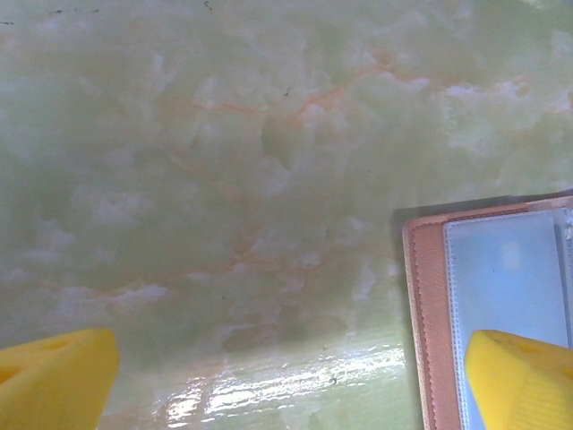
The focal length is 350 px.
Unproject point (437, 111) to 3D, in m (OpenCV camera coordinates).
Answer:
(0.064, -0.044, 0.148)

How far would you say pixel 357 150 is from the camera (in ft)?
0.461

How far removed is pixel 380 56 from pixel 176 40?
8.0 cm

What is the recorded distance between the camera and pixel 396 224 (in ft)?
0.471

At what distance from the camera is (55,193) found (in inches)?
4.66

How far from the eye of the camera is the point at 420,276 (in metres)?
0.141

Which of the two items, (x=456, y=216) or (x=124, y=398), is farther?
(x=456, y=216)

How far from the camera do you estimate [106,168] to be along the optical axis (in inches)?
4.79

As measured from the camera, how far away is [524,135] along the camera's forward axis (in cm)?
15.7

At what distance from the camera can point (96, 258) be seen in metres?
0.120

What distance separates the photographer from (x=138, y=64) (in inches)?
4.90

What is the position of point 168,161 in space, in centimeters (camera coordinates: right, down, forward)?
(-4.2, -1.9, 12.6)

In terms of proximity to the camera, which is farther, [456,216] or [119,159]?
[456,216]

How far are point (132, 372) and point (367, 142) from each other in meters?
0.122

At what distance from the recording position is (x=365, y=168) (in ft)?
0.463

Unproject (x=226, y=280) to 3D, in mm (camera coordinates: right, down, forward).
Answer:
(-22, 24, 129)

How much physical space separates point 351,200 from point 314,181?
0.055 ft

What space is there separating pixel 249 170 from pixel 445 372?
0.113 m

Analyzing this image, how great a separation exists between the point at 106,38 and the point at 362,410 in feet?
0.554

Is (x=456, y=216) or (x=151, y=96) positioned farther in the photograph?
(x=456, y=216)
